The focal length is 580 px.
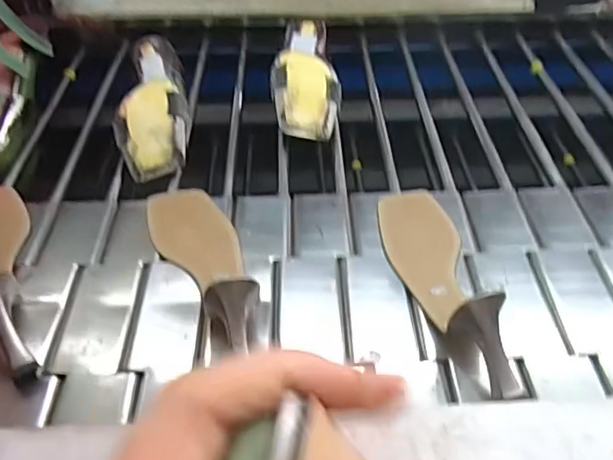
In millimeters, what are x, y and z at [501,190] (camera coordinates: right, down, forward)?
(224, -45, 668)

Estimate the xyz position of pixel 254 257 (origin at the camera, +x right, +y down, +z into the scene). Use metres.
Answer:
(-0.052, 0.028, 0.586)

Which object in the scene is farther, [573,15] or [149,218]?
[573,15]

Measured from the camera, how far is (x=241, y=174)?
3.355 feet

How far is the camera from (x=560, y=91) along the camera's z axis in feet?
2.754

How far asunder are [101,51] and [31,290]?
0.507 meters

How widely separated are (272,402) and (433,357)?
388 millimetres

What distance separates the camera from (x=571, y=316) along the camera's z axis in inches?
20.97

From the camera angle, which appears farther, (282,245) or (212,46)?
(212,46)

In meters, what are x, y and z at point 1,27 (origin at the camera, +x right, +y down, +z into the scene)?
(-0.367, -0.244, 0.700)

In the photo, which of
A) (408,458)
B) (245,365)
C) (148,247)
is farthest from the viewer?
(148,247)

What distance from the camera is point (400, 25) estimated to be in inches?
38.09

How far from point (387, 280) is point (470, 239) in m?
0.110

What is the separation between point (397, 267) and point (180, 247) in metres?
0.219

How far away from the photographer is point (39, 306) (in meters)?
0.540

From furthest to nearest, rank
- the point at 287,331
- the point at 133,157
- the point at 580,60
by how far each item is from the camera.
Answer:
the point at 580,60, the point at 133,157, the point at 287,331

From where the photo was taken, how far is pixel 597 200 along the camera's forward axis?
0.655 meters

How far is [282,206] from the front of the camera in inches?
25.26

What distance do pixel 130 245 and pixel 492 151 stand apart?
44.7 cm

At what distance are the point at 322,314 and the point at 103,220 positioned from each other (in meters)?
0.262

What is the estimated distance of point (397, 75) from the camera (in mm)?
936

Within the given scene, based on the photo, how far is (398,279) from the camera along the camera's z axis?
56.1 cm
